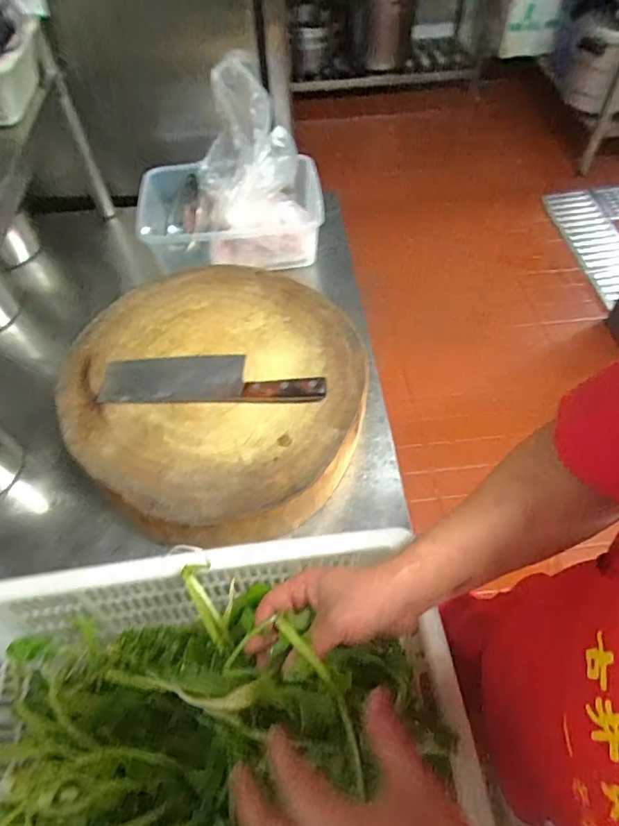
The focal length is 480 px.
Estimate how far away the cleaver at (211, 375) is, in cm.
68.0
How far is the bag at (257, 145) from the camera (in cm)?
93.0
